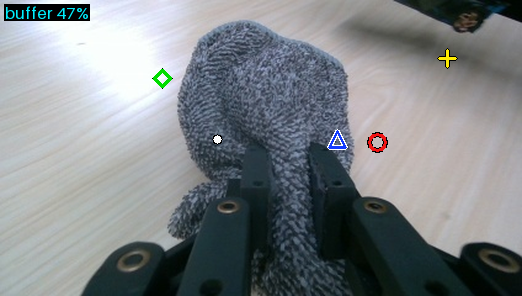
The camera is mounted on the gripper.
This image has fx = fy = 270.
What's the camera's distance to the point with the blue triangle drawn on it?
11.6 cm
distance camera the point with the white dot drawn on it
10.9 cm
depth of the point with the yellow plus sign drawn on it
29.9 cm
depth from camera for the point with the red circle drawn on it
20.8 cm
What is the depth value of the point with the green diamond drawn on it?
22.6 cm
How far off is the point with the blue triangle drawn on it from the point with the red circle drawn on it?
10.8 cm
